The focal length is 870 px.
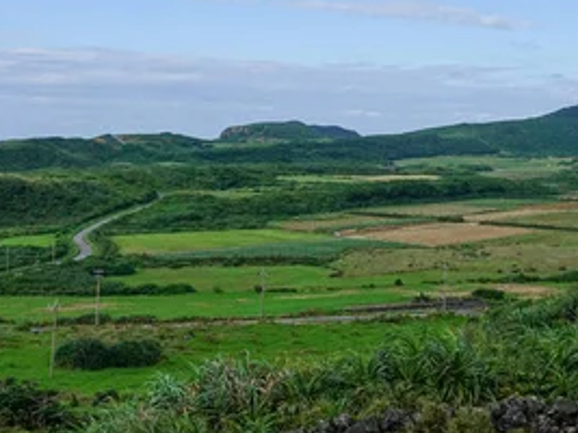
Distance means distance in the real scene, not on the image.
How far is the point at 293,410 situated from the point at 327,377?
1.05 m

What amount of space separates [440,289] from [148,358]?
29040mm

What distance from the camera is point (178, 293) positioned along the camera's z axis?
7401cm

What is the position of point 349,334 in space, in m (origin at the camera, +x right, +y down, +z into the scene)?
(3.52, 6.69, 50.34)

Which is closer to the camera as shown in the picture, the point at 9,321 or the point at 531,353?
the point at 531,353

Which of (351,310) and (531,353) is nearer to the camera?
(531,353)

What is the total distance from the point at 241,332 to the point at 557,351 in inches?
1483

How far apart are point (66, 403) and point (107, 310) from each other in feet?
98.7

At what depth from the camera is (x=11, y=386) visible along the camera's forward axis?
3232 centimetres

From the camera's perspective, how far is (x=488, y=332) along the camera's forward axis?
20.9 m

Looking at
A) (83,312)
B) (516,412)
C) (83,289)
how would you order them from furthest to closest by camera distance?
(83,289) → (83,312) → (516,412)

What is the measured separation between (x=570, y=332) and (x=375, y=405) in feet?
19.6

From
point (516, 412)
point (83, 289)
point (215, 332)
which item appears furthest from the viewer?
point (83, 289)

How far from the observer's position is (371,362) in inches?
604

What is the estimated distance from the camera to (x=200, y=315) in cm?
6157

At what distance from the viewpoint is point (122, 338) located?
4912cm

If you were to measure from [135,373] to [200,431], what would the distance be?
31.0 m

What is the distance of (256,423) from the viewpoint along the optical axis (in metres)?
13.9

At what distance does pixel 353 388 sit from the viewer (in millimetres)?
14854

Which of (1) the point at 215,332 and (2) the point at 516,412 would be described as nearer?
(2) the point at 516,412

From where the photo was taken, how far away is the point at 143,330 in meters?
54.3

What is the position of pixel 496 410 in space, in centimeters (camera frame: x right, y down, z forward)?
(323, 299, 1358)

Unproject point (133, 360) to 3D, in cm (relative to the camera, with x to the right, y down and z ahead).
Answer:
(-787, 730, 4626)
